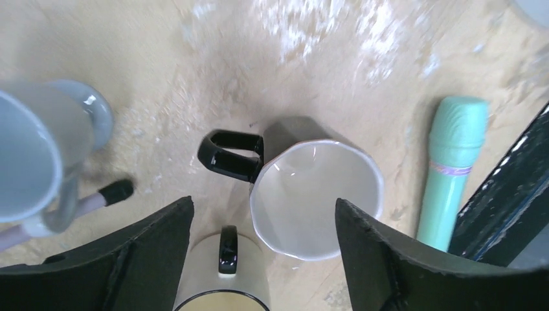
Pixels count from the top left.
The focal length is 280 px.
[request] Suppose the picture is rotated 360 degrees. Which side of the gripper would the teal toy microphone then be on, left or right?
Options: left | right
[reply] right
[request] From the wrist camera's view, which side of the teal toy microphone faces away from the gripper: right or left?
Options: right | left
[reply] right
